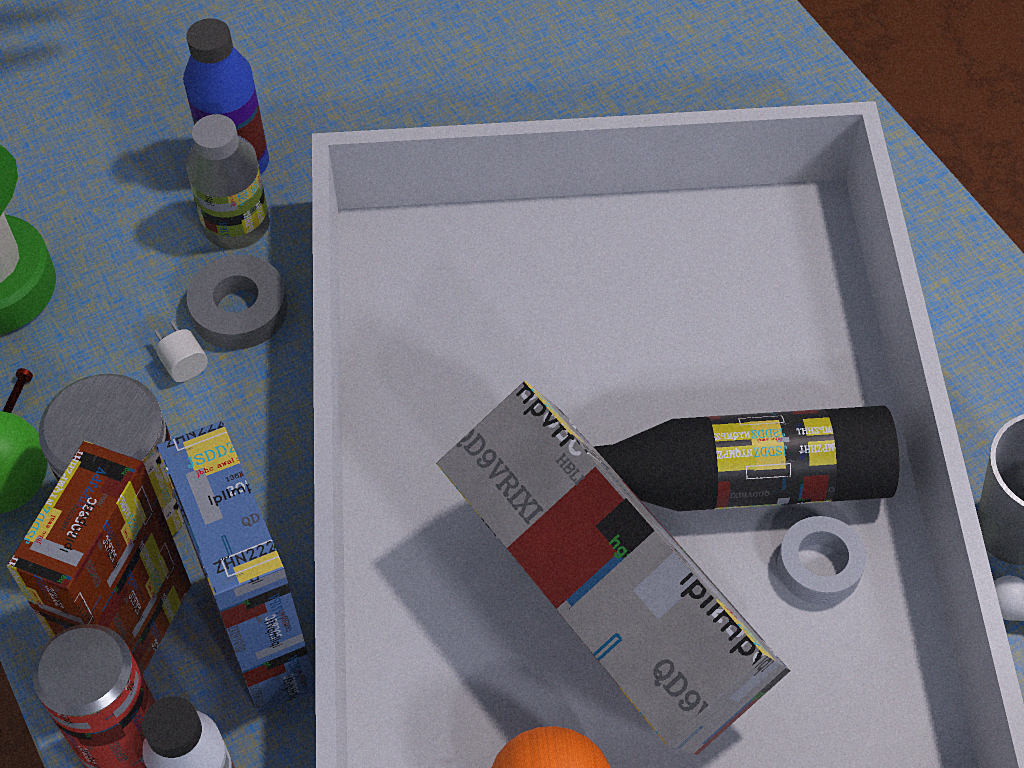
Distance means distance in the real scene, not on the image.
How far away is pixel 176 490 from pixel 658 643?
0.914 feet

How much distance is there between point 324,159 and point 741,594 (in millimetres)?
413

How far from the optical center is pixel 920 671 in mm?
1030

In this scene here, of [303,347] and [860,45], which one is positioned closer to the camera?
[303,347]

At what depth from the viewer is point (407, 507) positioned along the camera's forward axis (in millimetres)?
1093

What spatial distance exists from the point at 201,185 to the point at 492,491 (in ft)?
1.090

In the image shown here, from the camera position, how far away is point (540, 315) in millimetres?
1174

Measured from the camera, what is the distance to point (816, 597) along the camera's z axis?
41.17 inches

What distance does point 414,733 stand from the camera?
101.0cm

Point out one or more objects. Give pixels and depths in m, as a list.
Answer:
- box [103, 554]: 0.920 m

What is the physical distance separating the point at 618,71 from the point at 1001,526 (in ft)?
1.574

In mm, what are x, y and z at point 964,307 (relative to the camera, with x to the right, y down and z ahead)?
(320, -54, 1179)

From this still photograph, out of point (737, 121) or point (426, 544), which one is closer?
point (426, 544)

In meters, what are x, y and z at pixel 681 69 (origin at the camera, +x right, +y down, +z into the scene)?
(0.133, -0.246, 1.302)

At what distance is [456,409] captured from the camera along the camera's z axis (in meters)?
1.133

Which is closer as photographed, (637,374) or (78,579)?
(78,579)

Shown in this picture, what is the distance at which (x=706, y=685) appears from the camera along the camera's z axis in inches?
35.79

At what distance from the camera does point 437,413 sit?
3.713 feet
